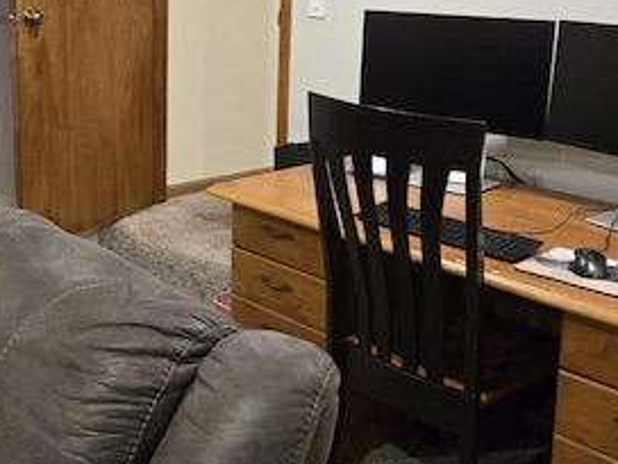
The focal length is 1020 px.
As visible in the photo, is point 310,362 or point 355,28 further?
point 355,28

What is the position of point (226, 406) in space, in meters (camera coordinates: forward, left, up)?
(1.15, 0.09, -0.19)

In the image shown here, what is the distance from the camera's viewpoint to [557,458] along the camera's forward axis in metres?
2.27

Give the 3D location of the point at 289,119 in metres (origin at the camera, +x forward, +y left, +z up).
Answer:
(3.70, 0.07, 0.41)

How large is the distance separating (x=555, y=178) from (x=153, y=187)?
6.44ft

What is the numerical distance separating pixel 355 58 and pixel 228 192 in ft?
2.85

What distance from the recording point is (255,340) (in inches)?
47.5

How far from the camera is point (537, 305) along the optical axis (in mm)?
2548

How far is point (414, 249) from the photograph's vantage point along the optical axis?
236 centimetres

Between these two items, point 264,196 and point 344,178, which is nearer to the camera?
point 344,178

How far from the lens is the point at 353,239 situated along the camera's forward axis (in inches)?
90.0

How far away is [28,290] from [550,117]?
1746mm

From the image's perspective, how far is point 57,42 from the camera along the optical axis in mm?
3841

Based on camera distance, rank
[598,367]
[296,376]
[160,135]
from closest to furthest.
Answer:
[296,376], [598,367], [160,135]

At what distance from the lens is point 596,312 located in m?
2.07

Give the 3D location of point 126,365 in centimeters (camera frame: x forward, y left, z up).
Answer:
(119, 21, -16)

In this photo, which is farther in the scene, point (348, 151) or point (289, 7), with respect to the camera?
point (289, 7)

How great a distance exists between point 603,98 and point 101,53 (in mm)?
2135

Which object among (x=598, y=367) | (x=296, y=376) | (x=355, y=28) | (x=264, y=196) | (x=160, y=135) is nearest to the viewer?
(x=296, y=376)

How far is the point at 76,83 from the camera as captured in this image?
13.0 feet

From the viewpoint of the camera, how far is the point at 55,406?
3.88ft

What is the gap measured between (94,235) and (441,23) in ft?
6.55

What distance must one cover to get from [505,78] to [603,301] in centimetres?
86
